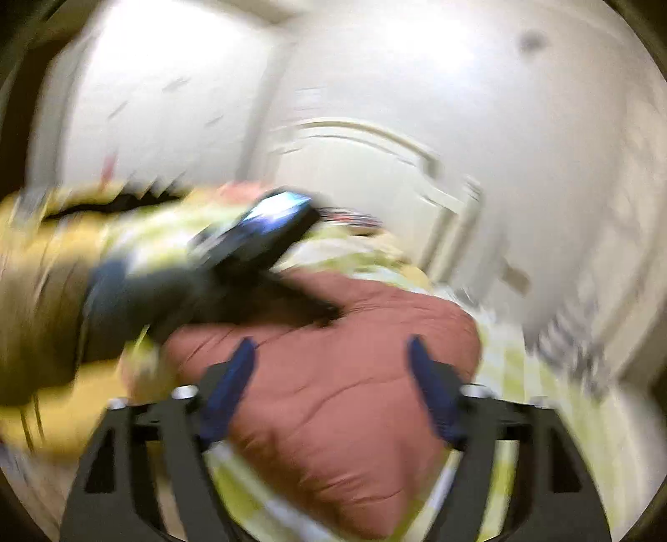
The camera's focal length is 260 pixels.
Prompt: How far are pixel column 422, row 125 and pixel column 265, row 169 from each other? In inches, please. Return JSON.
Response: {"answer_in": 51.5}

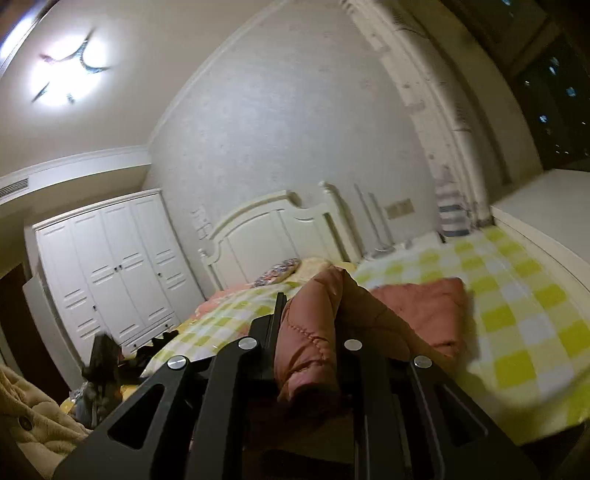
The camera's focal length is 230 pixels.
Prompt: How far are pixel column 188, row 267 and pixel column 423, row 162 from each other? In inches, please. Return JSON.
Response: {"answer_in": 102.6}

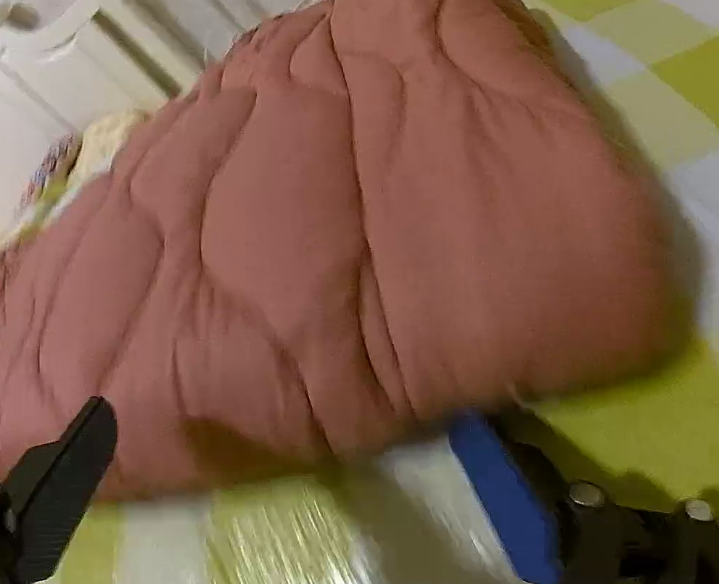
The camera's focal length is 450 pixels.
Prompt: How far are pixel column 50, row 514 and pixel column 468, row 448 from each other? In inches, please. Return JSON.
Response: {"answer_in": 3.5}

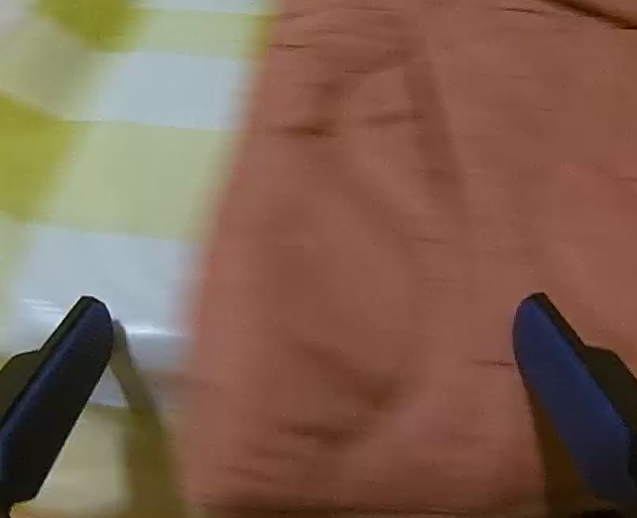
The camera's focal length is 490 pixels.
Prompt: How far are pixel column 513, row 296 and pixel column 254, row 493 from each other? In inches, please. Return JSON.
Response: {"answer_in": 3.3}

